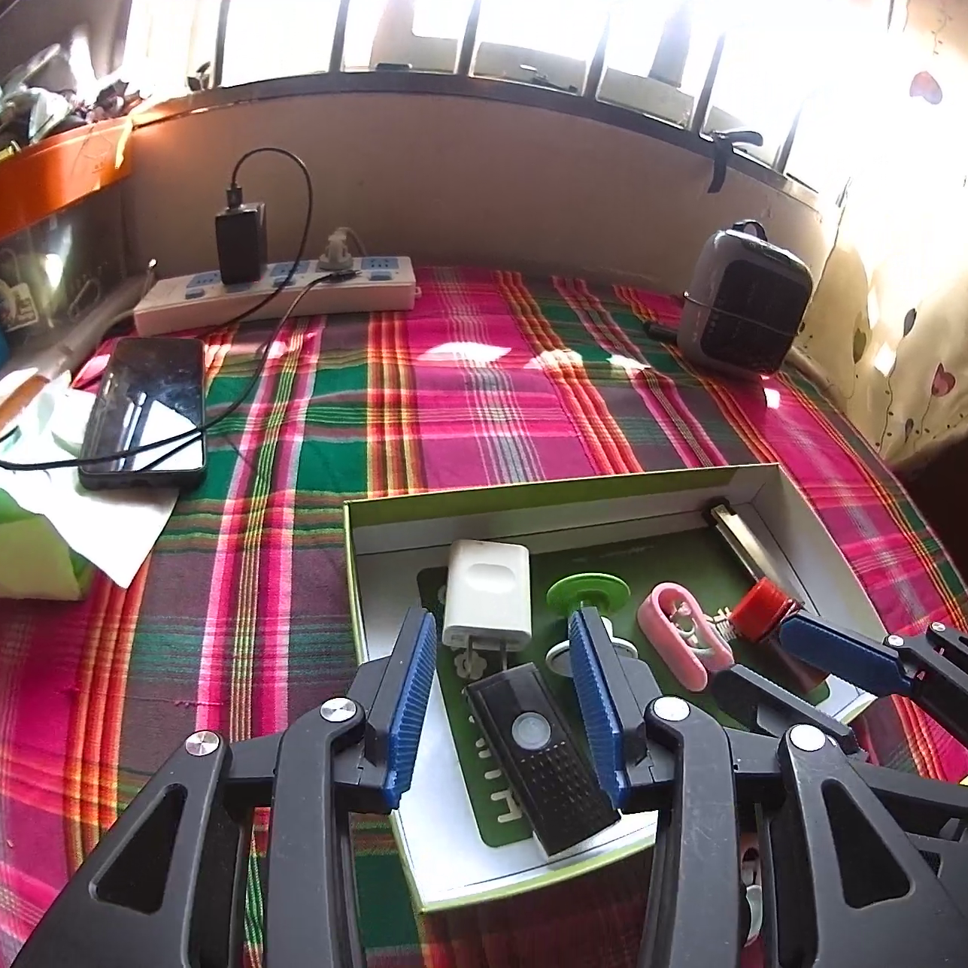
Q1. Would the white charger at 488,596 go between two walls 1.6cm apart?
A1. No.

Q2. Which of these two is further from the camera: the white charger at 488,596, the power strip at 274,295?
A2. the power strip

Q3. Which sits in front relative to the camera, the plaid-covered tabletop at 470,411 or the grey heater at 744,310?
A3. The plaid-covered tabletop is nearer.

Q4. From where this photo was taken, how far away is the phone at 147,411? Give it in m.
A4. About 0.211m from the camera.

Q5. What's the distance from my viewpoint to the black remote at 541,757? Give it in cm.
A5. 13.2cm, roughly.

